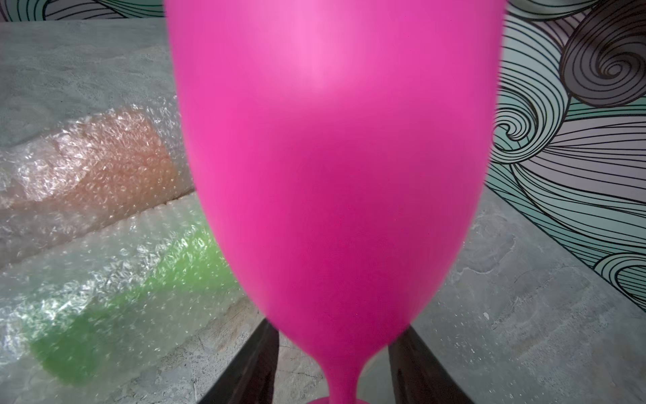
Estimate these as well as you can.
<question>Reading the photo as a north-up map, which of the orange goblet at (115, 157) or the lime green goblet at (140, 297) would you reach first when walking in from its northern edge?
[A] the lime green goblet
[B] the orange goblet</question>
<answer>B</answer>
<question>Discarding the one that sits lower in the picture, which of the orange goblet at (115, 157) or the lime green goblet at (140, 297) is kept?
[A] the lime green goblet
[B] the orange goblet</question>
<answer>B</answer>
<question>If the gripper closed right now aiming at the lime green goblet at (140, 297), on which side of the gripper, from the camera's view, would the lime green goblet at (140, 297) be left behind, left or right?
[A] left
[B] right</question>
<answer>A</answer>
